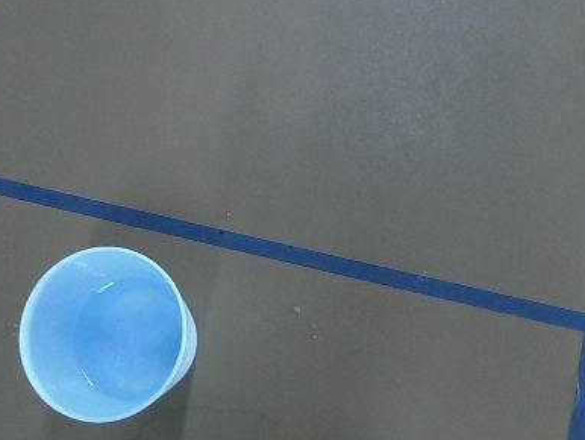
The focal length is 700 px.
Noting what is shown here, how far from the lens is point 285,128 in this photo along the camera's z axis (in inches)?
16.80

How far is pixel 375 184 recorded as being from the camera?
41.5 cm

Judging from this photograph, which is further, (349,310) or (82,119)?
(82,119)

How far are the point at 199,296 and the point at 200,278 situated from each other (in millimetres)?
11

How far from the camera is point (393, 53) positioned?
431 mm

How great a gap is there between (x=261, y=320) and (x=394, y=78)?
16.7 centimetres

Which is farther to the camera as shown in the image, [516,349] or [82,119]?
[82,119]

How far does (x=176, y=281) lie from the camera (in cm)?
41.2

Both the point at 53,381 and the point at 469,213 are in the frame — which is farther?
the point at 469,213

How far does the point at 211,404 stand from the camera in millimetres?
396

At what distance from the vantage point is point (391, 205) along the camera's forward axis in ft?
1.35

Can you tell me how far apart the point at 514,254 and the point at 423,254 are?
51mm

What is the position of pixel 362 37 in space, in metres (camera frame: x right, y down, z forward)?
(0.044, -0.114, 0.435)

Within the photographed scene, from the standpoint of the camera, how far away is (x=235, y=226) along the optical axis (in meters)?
0.42

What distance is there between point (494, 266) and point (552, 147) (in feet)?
0.26

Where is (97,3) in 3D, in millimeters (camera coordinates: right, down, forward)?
(-128, -142, 453)

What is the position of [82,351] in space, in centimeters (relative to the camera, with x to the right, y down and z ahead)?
(-11.8, 7.4, 39.2)

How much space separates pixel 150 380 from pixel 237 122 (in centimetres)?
16.1

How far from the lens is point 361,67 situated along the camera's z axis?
43.1 centimetres

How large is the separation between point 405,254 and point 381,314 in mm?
38

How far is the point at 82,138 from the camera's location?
435 mm

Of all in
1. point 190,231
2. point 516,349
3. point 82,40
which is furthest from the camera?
point 82,40

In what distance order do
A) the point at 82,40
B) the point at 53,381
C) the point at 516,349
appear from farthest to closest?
the point at 82,40
the point at 516,349
the point at 53,381
